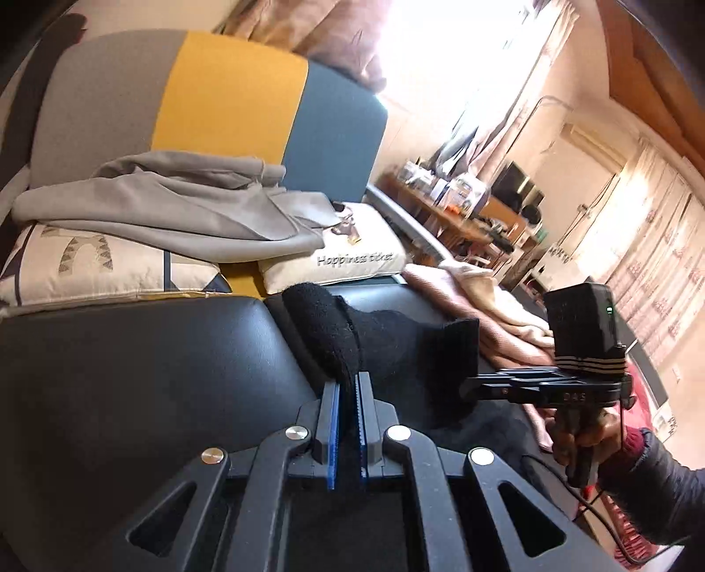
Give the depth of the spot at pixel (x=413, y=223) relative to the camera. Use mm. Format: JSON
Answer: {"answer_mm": 884}
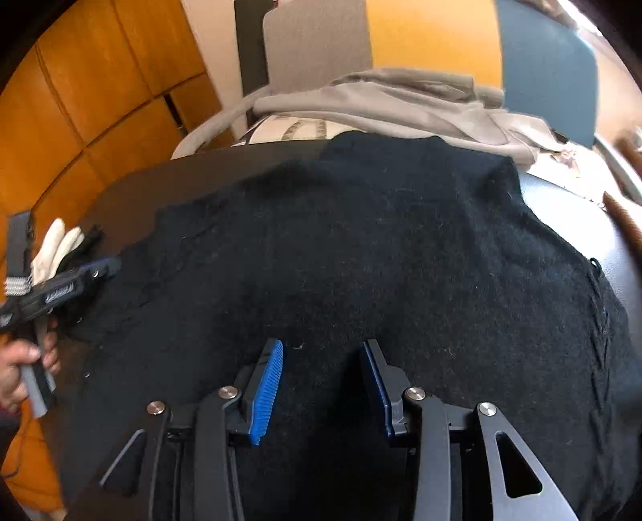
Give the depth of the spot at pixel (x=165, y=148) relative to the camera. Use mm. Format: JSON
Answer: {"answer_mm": 818}
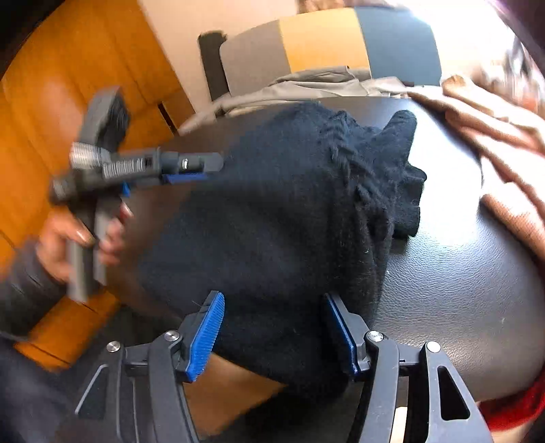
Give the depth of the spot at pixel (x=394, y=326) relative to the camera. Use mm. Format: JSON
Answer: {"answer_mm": 127}
